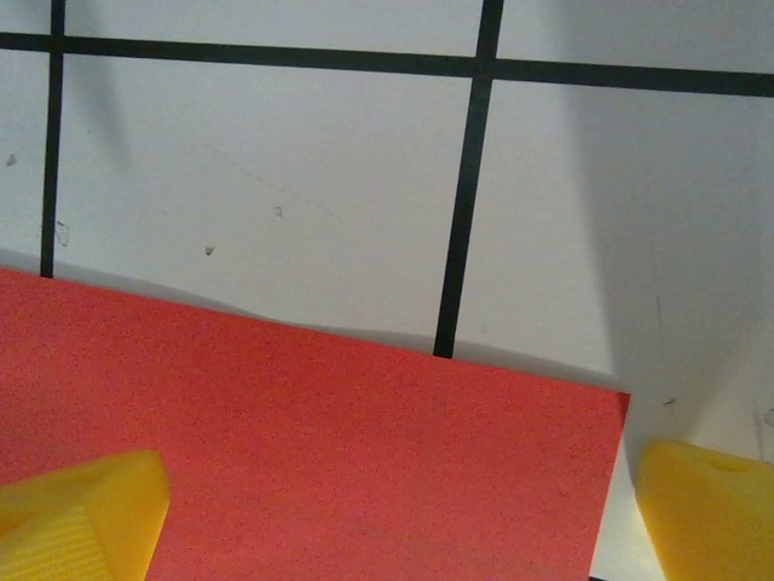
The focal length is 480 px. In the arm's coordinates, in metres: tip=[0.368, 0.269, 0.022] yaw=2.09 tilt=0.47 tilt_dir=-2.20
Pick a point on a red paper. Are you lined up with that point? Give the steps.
Red paper: at (327, 456)
Going straight down, the gripper lands at: (406, 454)
Error right in the image ≈ -0.018 m
Error up in the image ≈ -0.002 m
Image right, in the arm's axes = (cos(yaw), sin(yaw)) = (cos(2.09), sin(2.09)) = (-0.496, 0.868)
Image up, in the arm's axes = (-sin(yaw), cos(yaw)) = (-0.868, -0.496)
Move = error right * image right + error up * image up = -0.018 * (-0.496, 0.868) + (-0.002) * (-0.868, -0.496) = (0.011, -0.015) m
New position = tip + move = (0.368, 0.269) + (0.011, -0.015) = (0.379, 0.254) m
Length of the move = sqrt(0.011^2 + (-0.015)^2) = 0.019 m
Lined up (within 0.02 m)? 0.019 < 0.02, so yes
